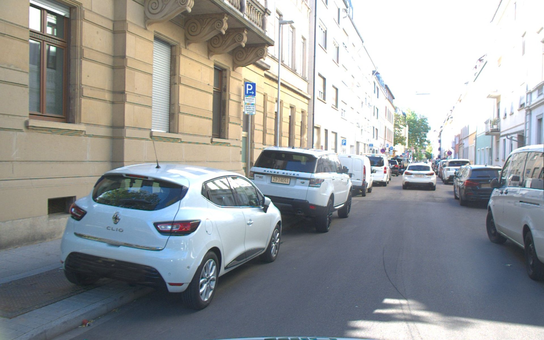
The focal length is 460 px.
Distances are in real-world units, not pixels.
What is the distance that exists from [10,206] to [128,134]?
9.43 ft

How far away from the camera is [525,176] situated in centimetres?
714

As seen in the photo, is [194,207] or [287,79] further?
[287,79]

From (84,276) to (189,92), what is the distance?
739 centimetres

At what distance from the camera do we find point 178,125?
1121cm

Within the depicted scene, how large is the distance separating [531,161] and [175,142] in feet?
24.7

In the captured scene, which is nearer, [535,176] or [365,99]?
[535,176]

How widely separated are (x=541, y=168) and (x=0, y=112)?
25.8ft

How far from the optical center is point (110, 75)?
361 inches

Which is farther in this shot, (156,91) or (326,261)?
(156,91)

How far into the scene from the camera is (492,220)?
985 cm

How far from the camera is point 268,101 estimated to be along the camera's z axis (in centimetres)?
1976

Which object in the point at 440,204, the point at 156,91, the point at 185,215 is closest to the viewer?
the point at 185,215

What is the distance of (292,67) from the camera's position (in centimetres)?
2387

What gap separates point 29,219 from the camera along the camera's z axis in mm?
7174

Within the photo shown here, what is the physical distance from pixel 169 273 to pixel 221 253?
0.85 metres

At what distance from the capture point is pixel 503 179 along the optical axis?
358 inches

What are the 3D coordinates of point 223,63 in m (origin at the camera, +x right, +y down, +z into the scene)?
(-1.56, -2.92, 13.58)

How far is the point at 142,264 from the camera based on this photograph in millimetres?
4630

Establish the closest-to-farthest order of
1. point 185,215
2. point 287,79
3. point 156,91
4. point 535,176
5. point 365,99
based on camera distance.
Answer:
point 185,215, point 535,176, point 156,91, point 287,79, point 365,99

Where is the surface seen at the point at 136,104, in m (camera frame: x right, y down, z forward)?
(-2.92, -1.25, 9.51)

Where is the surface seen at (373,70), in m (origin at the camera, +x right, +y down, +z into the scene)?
(12.05, -11.49, 56.87)

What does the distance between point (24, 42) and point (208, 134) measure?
19.7 feet
